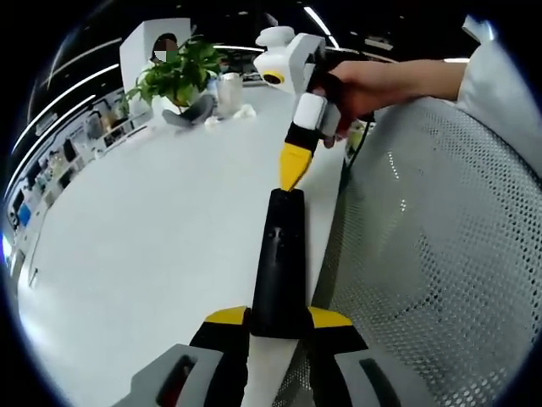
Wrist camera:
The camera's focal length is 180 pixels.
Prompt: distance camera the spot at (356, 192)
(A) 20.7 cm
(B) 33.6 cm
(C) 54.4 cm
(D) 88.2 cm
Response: A

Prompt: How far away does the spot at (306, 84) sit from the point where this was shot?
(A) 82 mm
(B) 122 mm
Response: B

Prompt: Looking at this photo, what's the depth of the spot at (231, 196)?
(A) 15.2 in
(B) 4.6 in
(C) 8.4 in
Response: C

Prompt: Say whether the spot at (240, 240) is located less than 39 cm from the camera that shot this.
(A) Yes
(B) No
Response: A

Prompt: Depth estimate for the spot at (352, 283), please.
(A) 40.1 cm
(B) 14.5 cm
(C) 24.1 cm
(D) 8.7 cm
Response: B

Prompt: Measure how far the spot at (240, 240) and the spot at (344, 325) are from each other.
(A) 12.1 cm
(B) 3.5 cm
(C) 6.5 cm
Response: A

